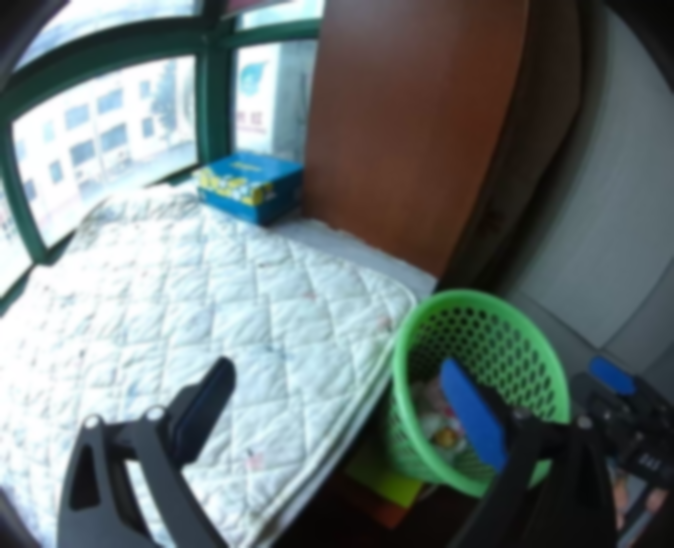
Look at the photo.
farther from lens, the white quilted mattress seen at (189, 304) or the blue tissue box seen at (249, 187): the blue tissue box
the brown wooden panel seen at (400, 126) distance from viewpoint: 30.8 cm
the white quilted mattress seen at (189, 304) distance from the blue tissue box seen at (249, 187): 22.7 cm
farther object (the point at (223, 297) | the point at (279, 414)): the point at (223, 297)
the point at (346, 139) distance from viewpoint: 36.6 cm
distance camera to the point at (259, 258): 40.9 cm
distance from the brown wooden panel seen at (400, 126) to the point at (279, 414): 39.6 cm
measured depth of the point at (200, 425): 7.3 cm
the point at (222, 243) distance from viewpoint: 42.5 cm
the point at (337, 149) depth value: 38.6 cm
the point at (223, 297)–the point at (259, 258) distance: 9.5 cm
